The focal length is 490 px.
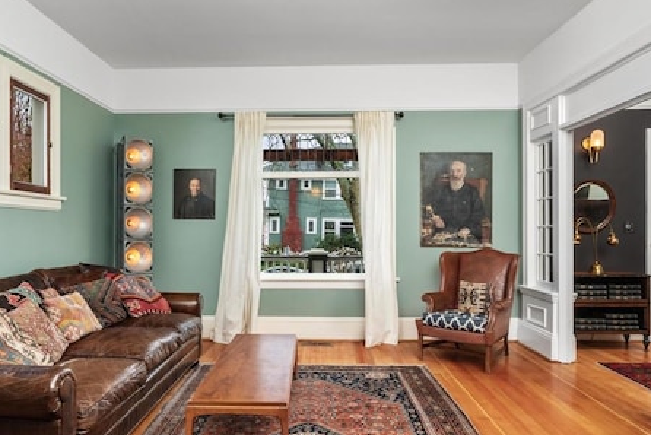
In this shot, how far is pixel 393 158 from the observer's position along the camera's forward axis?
5.40 metres

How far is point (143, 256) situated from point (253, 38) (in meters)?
2.38

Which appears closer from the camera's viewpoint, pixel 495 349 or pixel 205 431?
pixel 205 431

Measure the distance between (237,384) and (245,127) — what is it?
3.45 m

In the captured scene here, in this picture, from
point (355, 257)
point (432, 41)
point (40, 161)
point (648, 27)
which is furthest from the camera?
point (355, 257)

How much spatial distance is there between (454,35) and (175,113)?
3.07 meters

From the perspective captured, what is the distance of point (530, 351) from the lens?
4951mm

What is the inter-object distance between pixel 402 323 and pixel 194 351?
2363 millimetres

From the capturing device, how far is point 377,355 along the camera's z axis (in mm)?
4783

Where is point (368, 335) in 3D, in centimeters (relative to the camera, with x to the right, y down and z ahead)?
(45, 125, 516)

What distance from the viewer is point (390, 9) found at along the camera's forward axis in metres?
4.10

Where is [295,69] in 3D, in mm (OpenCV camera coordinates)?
(-335, -1639, 5489)

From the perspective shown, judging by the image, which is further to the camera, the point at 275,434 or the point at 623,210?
the point at 623,210

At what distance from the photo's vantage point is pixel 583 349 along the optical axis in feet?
16.8

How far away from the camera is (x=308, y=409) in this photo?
322 centimetres

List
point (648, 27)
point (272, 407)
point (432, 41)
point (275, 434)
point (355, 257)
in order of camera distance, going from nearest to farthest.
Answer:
1. point (272, 407)
2. point (275, 434)
3. point (648, 27)
4. point (432, 41)
5. point (355, 257)

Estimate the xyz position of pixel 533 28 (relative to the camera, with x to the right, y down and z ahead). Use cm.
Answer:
(187, -170, 453)

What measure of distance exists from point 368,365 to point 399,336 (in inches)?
44.1

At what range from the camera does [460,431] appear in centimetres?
292

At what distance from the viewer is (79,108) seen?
4.72 metres

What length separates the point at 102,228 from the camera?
5.17 metres

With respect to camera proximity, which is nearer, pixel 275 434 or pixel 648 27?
pixel 275 434

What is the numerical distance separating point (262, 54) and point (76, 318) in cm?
316
